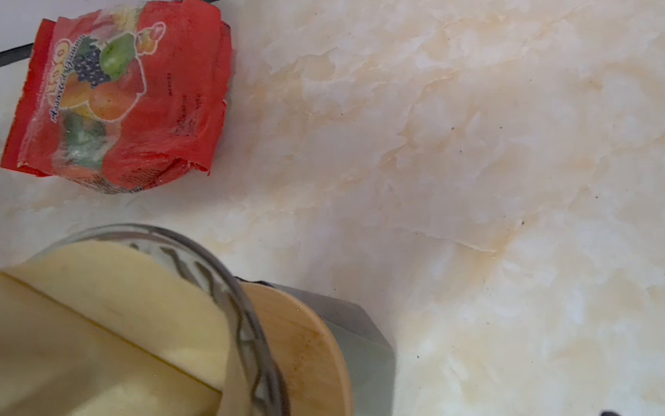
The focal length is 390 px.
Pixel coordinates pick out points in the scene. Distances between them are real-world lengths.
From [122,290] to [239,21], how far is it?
1.053ft

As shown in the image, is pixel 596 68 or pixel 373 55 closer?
pixel 596 68

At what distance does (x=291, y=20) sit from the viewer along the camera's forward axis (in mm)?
361

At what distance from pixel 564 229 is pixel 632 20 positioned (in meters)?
0.16

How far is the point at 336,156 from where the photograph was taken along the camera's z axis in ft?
0.99

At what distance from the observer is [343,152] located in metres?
0.30

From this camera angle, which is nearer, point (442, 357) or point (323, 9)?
point (442, 357)

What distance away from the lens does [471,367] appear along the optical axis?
0.22 metres

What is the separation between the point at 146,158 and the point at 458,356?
24.9cm

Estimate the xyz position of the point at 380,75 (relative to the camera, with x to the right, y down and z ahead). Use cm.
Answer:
(4.0, -9.8, 31.0)

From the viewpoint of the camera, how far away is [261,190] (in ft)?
1.03

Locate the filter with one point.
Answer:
(96,342)

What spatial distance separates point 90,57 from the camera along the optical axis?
0.35 metres

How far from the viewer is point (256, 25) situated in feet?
1.23

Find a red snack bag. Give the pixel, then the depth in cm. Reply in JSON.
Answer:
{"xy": [121, 92], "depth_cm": 33.6}

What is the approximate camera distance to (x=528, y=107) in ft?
0.84

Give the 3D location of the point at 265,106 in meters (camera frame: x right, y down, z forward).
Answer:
(-0.052, -0.079, 0.340)

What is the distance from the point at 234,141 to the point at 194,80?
1.97 inches
